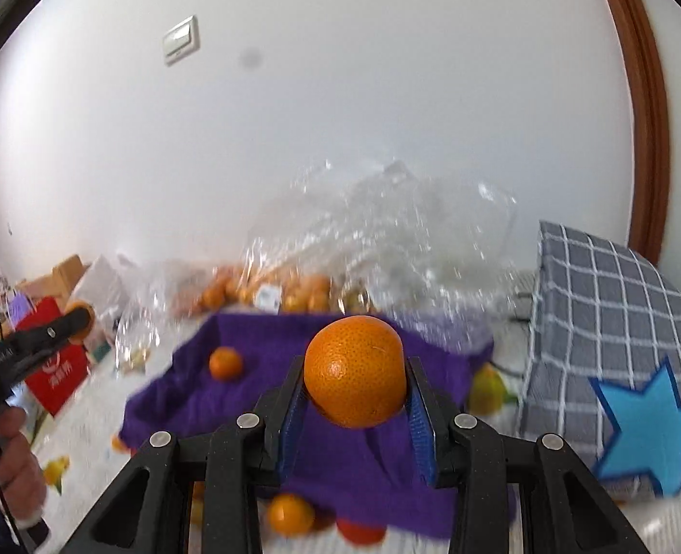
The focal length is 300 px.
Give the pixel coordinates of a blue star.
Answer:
[653,429]

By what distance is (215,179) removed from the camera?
20.00 inches

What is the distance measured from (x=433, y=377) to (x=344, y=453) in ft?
0.382

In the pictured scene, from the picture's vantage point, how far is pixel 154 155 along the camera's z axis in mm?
512

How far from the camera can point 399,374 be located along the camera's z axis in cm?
9.8

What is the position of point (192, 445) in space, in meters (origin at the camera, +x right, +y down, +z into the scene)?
(-0.042, 0.046, 0.065)

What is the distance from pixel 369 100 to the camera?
390 mm

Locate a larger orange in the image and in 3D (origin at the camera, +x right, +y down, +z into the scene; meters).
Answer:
(354,371), at (0.005, 0.031, 0.094)

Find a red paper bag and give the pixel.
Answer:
(56, 371)

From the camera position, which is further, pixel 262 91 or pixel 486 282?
pixel 262 91

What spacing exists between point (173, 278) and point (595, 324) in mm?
593

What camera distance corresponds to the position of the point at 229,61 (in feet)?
1.294

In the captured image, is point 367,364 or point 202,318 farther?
point 202,318

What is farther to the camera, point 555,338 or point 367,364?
point 555,338

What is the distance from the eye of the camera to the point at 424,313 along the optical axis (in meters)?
0.310

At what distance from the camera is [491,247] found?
0.263 m

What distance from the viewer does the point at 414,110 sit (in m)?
0.382

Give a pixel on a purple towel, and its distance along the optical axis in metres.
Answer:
(351, 466), 0.206 metres

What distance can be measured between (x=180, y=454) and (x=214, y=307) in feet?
1.508

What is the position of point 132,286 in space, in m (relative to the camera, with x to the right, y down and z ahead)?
(-0.327, 0.011, 0.382)

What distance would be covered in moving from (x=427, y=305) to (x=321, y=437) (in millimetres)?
178
